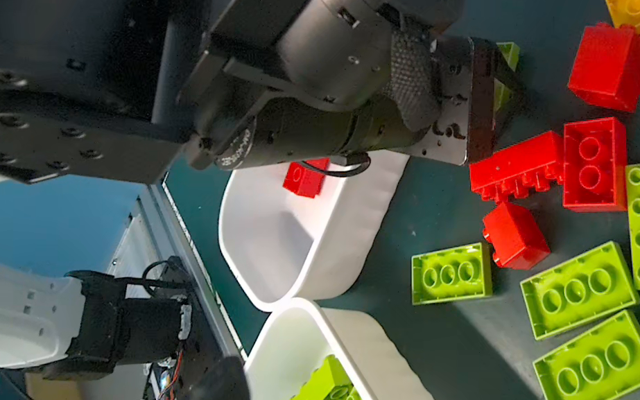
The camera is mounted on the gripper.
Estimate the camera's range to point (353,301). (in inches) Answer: 16.4 inches or so.
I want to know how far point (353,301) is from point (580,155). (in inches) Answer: Roughly 9.1 inches in a straight line.
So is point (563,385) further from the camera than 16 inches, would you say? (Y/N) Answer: N
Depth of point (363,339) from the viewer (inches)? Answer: 13.8 inches.
